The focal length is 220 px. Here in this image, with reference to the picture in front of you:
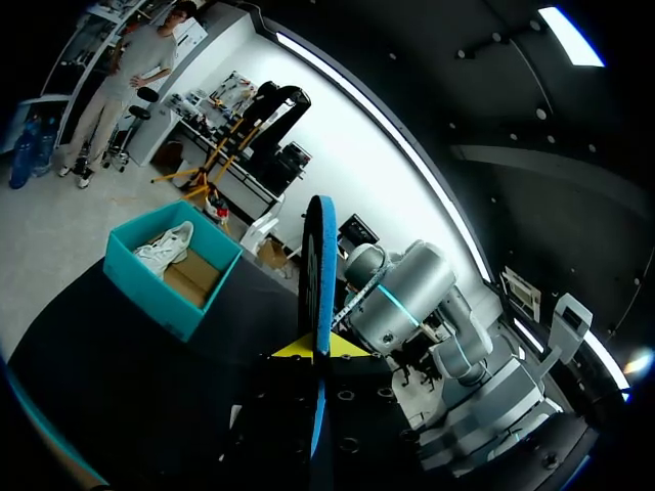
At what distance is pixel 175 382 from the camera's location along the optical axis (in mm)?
324

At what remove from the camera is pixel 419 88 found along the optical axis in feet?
7.177

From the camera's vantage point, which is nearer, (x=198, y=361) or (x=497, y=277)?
(x=198, y=361)

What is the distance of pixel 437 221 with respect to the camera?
343.4cm

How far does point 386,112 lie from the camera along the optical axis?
2351mm

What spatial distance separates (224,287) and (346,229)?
8.636 ft

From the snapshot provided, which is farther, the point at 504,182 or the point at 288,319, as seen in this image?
the point at 504,182

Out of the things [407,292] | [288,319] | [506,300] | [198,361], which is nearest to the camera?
[407,292]

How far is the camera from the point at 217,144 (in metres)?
2.233

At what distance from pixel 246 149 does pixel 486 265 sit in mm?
4627

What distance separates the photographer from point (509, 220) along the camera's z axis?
2.870 metres

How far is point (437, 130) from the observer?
2.480 metres

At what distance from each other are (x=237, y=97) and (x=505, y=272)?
497.8 cm

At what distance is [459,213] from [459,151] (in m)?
1.032

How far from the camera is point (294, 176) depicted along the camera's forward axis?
8.373 feet

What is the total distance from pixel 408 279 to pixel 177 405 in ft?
1.695

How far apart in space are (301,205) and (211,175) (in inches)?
57.39

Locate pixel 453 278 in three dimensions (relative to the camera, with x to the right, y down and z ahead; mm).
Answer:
(210, 46, 304)

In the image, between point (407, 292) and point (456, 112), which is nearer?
point (407, 292)

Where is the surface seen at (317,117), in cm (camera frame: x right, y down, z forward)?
(-9.3, -188.6, 264.2)

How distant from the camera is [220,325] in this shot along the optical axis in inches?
22.44

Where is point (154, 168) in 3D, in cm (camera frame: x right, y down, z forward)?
(-229.2, -110.7, 207.9)

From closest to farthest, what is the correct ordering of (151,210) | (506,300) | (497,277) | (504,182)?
1. (151,210)
2. (504,182)
3. (506,300)
4. (497,277)
